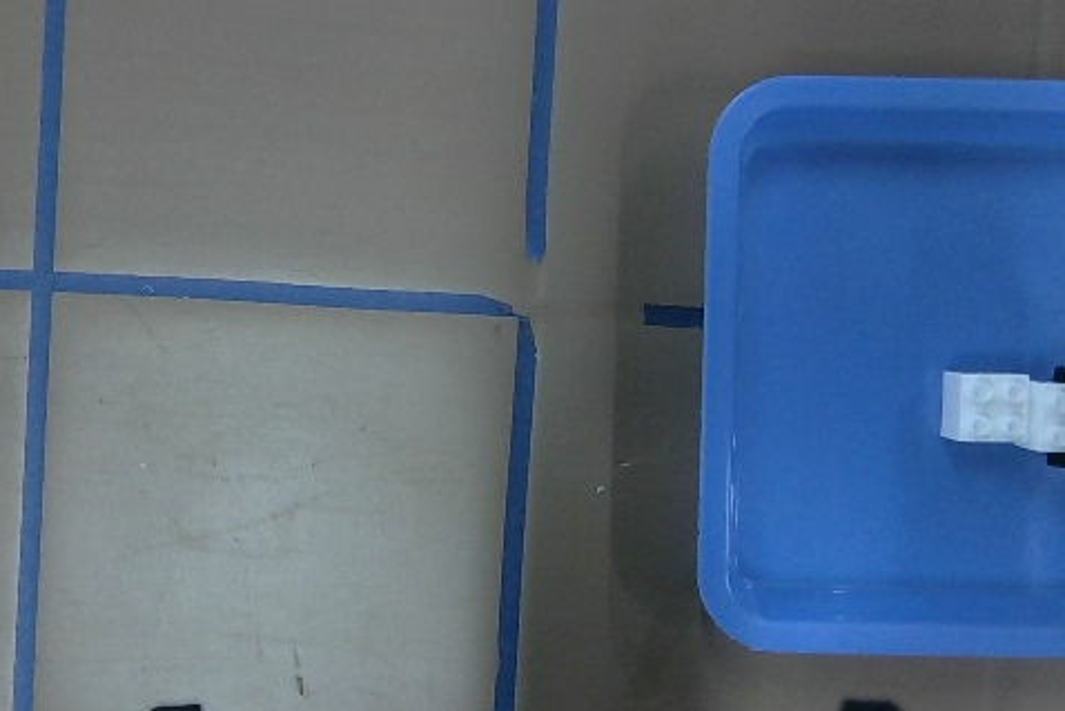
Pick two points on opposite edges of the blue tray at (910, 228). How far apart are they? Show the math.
True span: about 26.5 cm
Edges: (925, 651), (935, 80)
Apparent span = sqrt((935 - 925)^2 + (651 - 80)^2) = 571 px
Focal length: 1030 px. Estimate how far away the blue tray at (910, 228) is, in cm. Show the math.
Distance from the camera = focal length * true span / apparent span = 1030 * 26.5 / 571 = 47.8 cm
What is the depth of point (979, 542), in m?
0.51
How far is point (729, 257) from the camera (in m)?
0.48
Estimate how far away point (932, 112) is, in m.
0.48
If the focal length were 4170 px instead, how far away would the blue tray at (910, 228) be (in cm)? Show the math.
Distance from the camera = focal length * true span / apparent span = 4170 * 26.5 / 571 = 193.5 cm
